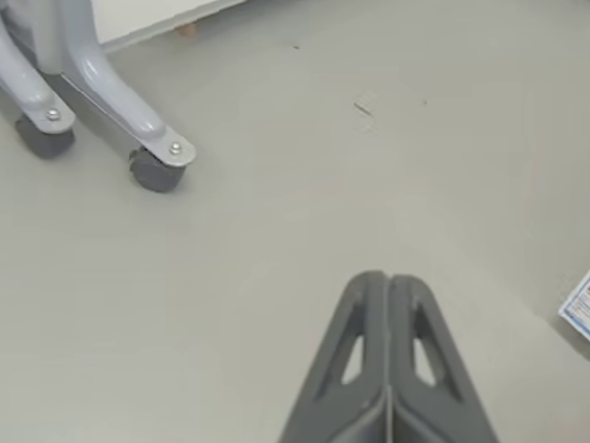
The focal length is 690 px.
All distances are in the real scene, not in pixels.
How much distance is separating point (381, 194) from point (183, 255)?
228 millimetres

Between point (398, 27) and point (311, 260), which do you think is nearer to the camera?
point (311, 260)

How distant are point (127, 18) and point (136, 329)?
417 millimetres

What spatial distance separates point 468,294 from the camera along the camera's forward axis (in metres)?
0.71

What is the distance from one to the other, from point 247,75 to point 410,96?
207mm

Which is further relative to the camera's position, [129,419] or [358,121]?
[358,121]

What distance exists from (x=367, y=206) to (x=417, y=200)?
0.07m

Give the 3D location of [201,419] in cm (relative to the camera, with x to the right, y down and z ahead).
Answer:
(-7.5, 16.5, 58.8)

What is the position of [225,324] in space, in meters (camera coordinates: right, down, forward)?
(-0.060, 0.093, 0.638)

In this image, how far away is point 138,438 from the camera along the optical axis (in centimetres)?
57.3

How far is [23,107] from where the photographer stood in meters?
0.74

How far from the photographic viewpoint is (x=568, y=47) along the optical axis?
1.02m

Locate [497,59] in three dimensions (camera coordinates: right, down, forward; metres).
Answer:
(0.293, -0.235, 0.967)

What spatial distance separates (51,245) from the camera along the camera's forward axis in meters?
0.65

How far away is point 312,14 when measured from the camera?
944mm

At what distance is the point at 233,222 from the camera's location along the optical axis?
2.299ft

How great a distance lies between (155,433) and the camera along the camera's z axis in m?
0.58

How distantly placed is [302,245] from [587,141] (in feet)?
1.53

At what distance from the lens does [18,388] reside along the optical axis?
580 millimetres

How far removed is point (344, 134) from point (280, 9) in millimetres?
236
